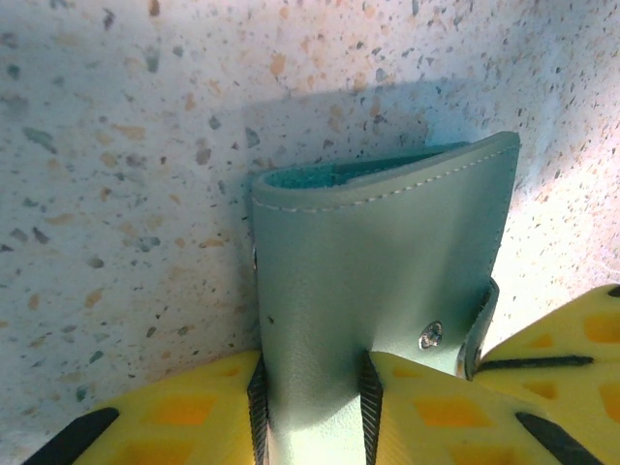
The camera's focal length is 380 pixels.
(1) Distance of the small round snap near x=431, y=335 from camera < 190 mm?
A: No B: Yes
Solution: B
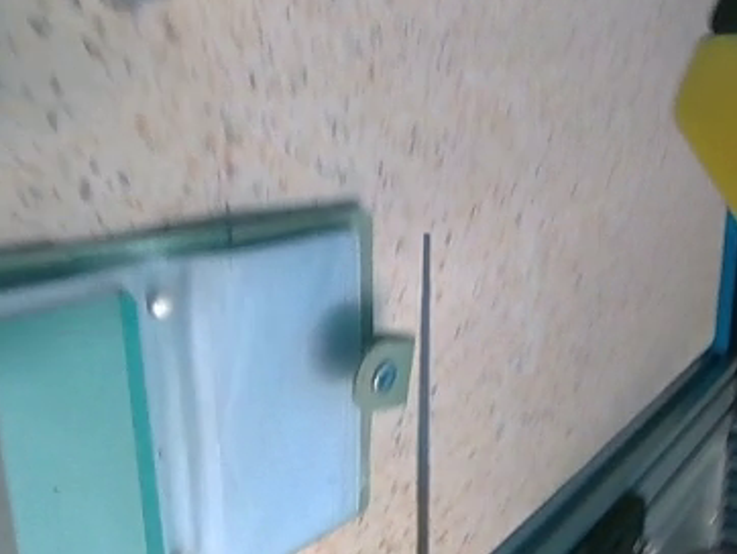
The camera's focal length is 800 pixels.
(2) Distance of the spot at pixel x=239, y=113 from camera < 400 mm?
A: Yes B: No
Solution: A
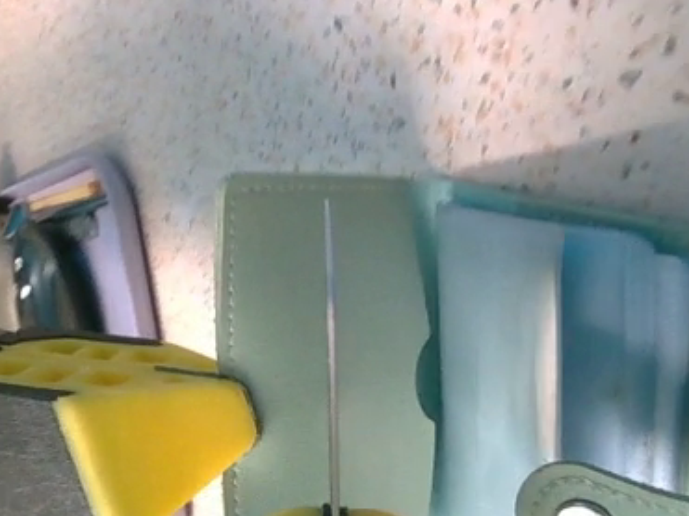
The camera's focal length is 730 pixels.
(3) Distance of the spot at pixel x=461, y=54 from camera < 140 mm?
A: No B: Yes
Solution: A
